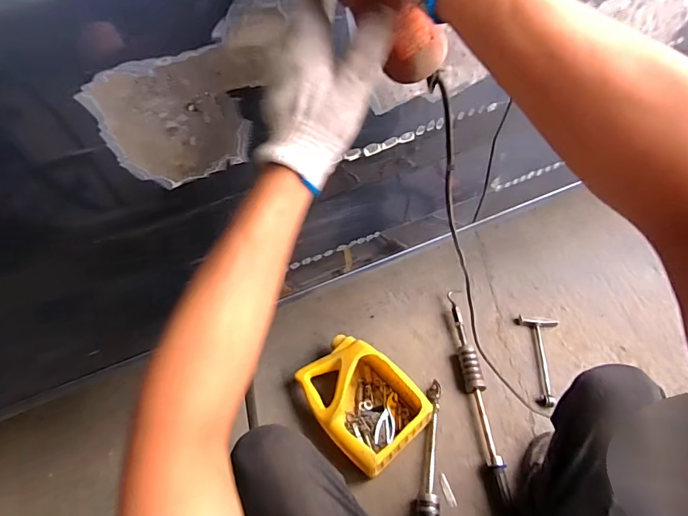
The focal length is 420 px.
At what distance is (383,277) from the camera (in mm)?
1242

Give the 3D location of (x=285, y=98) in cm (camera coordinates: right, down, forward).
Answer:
(-4.3, -11.8, 31.9)

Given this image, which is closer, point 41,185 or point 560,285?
point 41,185

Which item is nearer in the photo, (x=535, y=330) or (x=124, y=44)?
(x=124, y=44)

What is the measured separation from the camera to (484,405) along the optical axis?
0.976 metres

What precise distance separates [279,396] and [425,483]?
0.392 m

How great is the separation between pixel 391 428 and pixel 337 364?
0.192 m

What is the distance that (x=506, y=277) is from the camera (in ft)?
3.920

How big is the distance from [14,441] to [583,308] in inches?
57.70

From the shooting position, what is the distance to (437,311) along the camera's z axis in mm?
1173

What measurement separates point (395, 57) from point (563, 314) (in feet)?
3.354

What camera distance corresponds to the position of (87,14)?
75.5cm

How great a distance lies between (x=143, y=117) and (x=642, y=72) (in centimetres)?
41.4

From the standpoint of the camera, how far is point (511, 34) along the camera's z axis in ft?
0.794

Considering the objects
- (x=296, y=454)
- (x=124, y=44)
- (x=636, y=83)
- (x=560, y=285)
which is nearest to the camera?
(x=636, y=83)

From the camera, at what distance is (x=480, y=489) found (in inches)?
34.96

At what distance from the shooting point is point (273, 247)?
324 mm

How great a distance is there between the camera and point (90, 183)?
1.112 meters

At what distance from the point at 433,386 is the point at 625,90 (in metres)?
0.886

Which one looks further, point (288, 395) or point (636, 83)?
point (288, 395)

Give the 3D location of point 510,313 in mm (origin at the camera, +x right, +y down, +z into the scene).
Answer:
(453, 152, 1137)

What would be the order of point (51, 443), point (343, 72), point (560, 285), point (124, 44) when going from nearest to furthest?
point (343, 72) → point (124, 44) → point (51, 443) → point (560, 285)

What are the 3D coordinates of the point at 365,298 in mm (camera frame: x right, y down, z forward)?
(63, 118, 1193)
